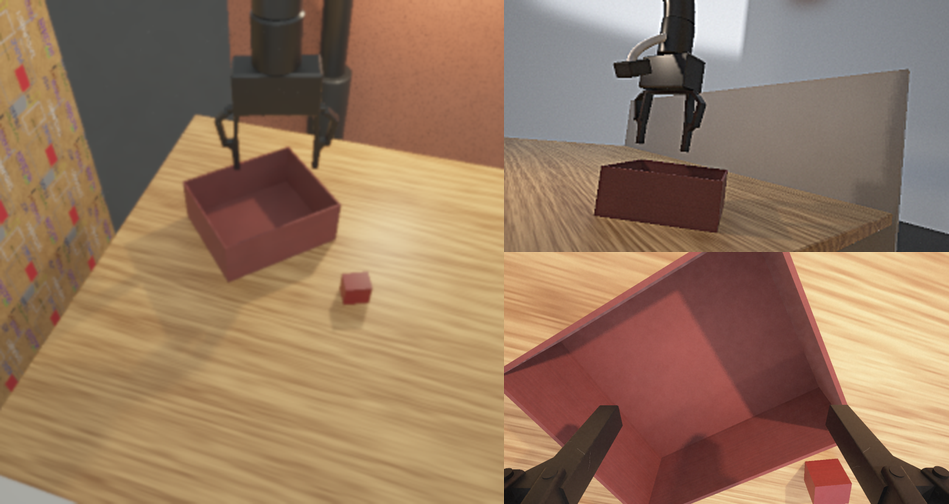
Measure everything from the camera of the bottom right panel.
<question>I want to know how far the bin located at 690,378 is from the camera. Roughly is fine.</question>
<answer>24 cm</answer>
<question>From the camera, how far is the surface at 687,478? Roughly is fine.</question>
<answer>23 cm</answer>
<question>I need to know which is nearer the camera, the block located at 827,482 or the surface at 560,327.</question>
<answer>the surface at 560,327</answer>
<question>Which of these is closer to the viewer: the surface at 943,368 or the surface at 923,464?</question>
<answer>the surface at 943,368</answer>
<question>Which is at a greater distance from the camera, the surface at 665,456 or the surface at 929,332?</question>
<answer>the surface at 665,456</answer>
<question>Estimate depth: the surface at 858,381. Roughly is fine.</question>
<answer>25 cm</answer>
